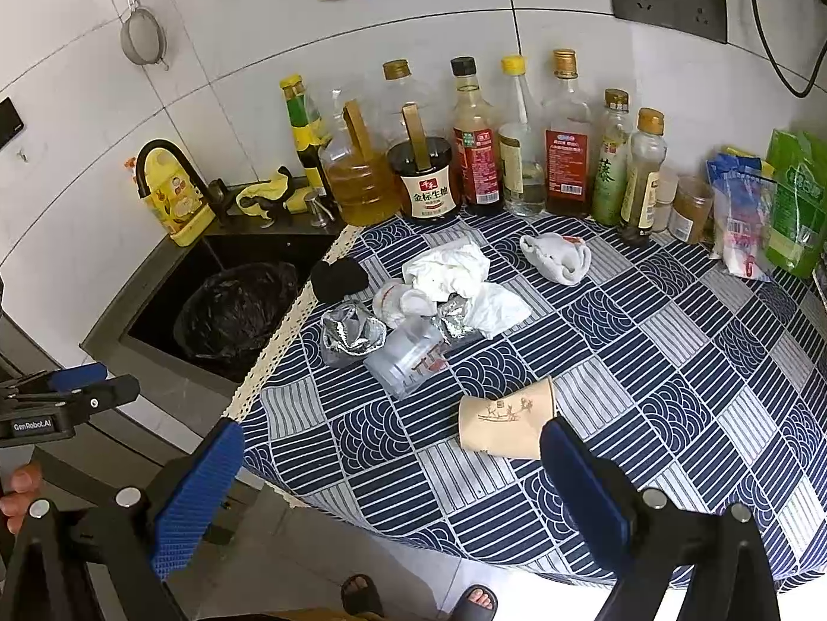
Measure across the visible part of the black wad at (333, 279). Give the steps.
Real size ≈ 7.0 cm
Endpoints: (313, 289), (361, 266)
Size in the image = √((361 − 313)² + (289 − 266)²) = 53 px
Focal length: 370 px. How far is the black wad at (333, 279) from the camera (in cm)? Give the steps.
Distance from the camera = focal length × real size / size in the image = 370 × 7.0 / 53 = 48.9 cm
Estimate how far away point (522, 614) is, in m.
0.771
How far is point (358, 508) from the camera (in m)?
0.307
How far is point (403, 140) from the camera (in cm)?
48.5
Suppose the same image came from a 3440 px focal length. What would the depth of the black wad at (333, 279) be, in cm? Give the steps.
Distance from the camera = focal length × real size / size in the image = 3440 × 7.0 / 53 = 454.3 cm
